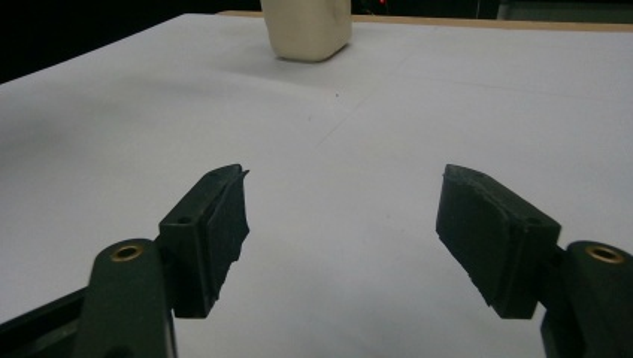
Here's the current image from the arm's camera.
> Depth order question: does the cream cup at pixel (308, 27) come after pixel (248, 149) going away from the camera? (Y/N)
Y
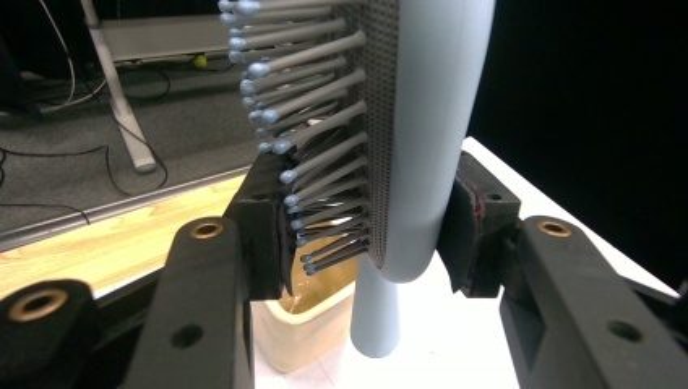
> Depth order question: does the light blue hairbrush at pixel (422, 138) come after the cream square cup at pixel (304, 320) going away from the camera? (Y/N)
N
